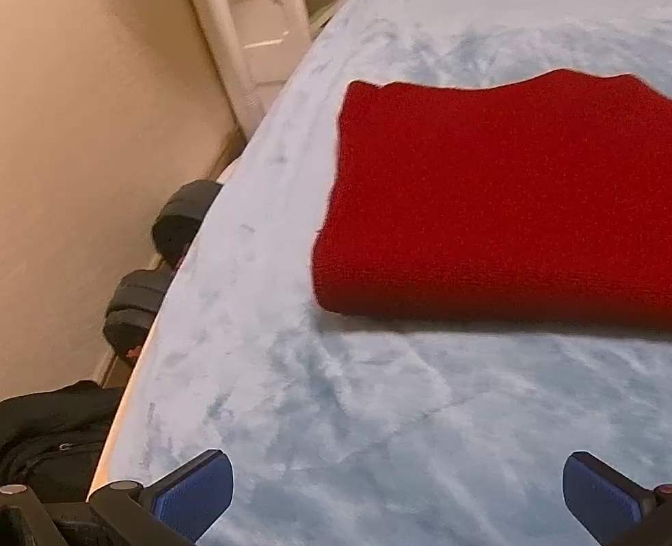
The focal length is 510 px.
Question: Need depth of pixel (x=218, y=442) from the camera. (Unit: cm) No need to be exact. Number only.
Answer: 30

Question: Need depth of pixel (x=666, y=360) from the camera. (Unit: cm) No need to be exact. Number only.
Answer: 28

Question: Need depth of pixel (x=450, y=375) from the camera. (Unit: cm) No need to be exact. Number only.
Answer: 30

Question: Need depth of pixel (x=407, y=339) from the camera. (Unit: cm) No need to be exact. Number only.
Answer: 33

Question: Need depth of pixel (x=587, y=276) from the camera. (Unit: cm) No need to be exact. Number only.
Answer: 29

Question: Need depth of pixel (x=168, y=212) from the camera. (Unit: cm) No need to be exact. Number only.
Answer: 94

